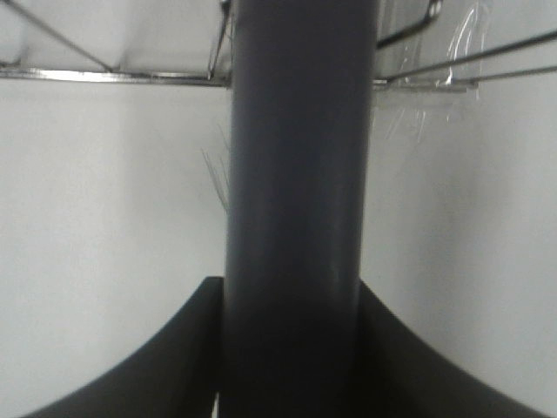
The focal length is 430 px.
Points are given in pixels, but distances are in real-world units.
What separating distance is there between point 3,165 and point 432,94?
18.2cm

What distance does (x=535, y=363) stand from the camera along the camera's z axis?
24.4 centimetres

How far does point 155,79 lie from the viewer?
0.578 feet

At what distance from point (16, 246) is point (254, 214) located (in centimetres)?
14.0

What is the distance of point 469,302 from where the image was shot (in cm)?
22.7

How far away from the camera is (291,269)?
86 millimetres

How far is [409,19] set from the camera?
0.612ft

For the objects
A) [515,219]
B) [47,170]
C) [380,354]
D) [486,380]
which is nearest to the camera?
[380,354]

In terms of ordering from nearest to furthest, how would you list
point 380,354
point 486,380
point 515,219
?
1. point 380,354
2. point 515,219
3. point 486,380

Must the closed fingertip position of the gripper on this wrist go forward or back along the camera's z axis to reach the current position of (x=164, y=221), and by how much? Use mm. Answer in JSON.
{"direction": "forward", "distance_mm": 70}

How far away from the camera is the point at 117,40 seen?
170mm

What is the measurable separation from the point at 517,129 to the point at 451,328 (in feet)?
0.35

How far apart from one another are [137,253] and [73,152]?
1.96 inches

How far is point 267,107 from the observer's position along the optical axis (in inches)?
3.41

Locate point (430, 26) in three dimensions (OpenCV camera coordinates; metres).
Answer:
(0.065, -0.072, 0.189)

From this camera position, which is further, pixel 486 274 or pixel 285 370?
pixel 486 274

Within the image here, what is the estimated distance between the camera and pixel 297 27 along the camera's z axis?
0.278 ft

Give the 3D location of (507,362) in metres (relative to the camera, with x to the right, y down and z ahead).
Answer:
(0.125, 0.092, 0.241)

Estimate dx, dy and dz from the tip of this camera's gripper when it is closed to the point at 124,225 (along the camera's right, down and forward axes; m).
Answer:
(-0.066, -0.018, 0.067)

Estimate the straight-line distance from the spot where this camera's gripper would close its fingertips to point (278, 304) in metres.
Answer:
0.04

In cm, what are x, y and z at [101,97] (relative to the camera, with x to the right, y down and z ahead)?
(-7.0, -3.8, 17.4)

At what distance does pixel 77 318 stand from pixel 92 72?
0.10 m

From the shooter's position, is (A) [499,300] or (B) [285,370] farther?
(A) [499,300]

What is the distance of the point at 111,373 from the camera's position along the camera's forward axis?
0.238 ft

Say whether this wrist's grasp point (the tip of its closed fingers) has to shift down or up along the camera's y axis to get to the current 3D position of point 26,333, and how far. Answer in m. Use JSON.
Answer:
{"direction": "down", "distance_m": 0.029}

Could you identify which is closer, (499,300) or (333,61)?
(333,61)

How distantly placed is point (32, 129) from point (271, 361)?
0.461 ft
